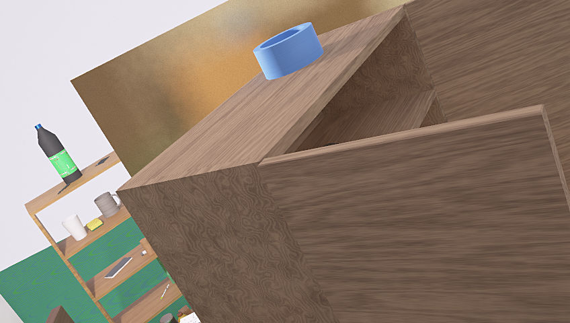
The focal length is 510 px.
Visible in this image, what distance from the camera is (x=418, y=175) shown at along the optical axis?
1.295 feet

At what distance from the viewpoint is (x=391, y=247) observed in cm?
44.9

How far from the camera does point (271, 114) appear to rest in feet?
2.010

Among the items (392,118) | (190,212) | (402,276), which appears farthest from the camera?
(392,118)

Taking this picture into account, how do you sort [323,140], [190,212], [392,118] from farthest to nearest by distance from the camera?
1. [323,140]
2. [392,118]
3. [190,212]

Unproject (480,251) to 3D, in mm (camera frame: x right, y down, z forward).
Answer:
(155, 71, 406)

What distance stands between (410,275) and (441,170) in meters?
0.120

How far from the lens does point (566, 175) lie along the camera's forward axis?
937mm

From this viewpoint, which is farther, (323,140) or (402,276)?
(323,140)

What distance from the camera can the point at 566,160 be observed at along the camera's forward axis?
925 millimetres

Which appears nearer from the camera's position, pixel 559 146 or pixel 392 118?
pixel 392 118

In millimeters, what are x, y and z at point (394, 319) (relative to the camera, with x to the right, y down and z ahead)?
(107, 155, 499)

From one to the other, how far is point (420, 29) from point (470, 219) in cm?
54.2

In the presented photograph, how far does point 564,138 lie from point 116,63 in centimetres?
95.6

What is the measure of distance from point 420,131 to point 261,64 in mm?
448

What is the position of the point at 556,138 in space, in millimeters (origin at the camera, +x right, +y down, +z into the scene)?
(486, -41, 910)

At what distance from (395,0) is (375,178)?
955 mm

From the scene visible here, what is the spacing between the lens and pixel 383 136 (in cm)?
40.3

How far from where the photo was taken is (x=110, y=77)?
3.940 ft

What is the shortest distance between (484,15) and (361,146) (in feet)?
1.822

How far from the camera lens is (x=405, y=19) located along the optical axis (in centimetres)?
84.9

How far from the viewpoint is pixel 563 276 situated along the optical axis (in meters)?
0.381
